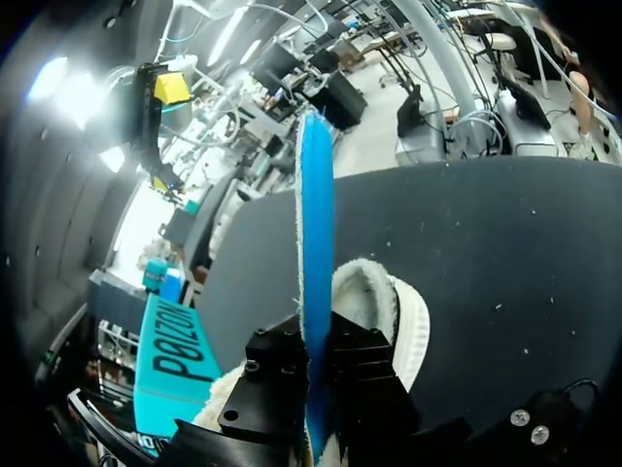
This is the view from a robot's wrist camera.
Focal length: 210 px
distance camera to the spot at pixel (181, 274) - 1.24 meters
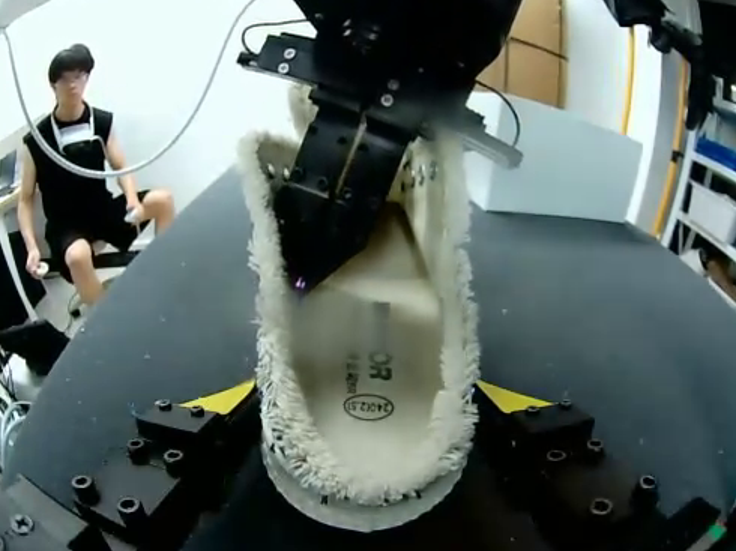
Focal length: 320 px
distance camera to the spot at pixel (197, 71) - 1.13 meters
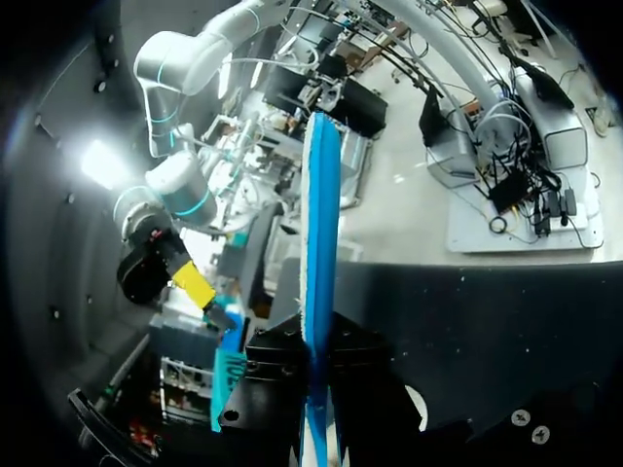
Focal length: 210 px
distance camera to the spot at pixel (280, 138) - 1.88 meters
